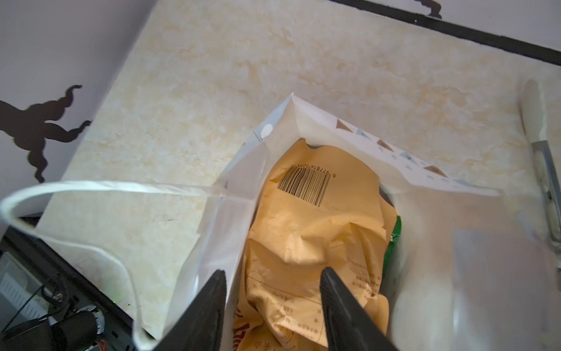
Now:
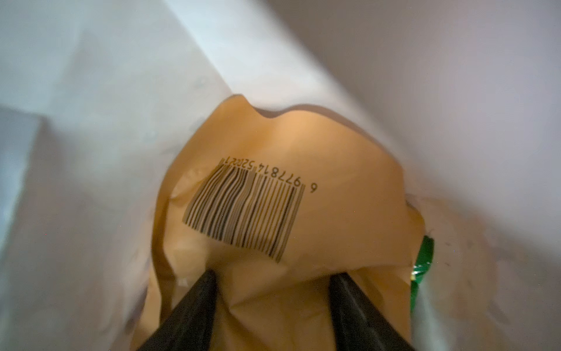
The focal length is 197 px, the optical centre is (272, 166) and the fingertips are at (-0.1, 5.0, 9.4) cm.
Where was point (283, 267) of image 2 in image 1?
[324, 211]
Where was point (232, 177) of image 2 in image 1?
[298, 171]
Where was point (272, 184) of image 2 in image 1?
[317, 173]
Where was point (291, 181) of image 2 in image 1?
[325, 172]
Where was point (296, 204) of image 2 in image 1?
[326, 182]
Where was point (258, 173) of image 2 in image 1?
[311, 168]
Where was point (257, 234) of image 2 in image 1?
[310, 194]
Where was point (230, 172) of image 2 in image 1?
[297, 169]
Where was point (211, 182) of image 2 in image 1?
[289, 173]
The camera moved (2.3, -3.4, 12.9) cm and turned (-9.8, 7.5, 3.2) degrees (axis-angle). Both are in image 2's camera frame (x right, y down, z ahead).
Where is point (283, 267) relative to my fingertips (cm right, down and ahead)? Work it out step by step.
Match in image 1: (324, 211)
Lens distortion: small
Corrected for the turn = (324, 211) rotated by (9.8, -7.5, -3.2) degrees = (298, 174)
Disparity in y = 174 - 267 = -93 px
Pixels from centre = 174 - 166 = 8 px
Depth = (focal length × move down - pixels from centre × move ahead) / disparity = (197 × (-3.4) - 8 × 12.9) / (-93) = (-669.8 - 103.2) / (-93) = -773 / (-93) = 8.3 cm
Right of the camera ≈ 0.5 cm
Down from the camera ≈ 4.0 cm
From the fingertips = (right, down, depth) - fingertips = (0.5, 4.0, 8.3) - (-0.1, 5.0, 9.4) = (0.6, -1.0, -1.1) cm
Between the fingers? maybe
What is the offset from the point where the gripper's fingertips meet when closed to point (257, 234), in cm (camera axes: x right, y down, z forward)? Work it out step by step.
Match in image 1: (310, 194)
Lens distortion: small
Corrected for the turn = (310, 194) rotated by (9.8, -7.5, -3.2) degrees = (284, 159)
Disparity in y = 159 - 234 = -75 px
Pixels from centre = 159 - 166 = -7 px
Depth = (focal length × move down - pixels from centre × move ahead) / disparity = (197 × (-3.4) - (-7) × 12.9) / (-75) = (-669.8 - (-90.3)) / (-75) = -579.5 / (-75) = 7.7 cm
Right of the camera ≈ -0.6 cm
Down from the camera ≈ 2.5 cm
From the fingertips = (right, down, depth) - fingertips = (-0.6, 2.5, 7.7) - (-0.1, 5.0, 9.4) = (-0.5, -2.5, -1.7) cm
Between the fingers? no
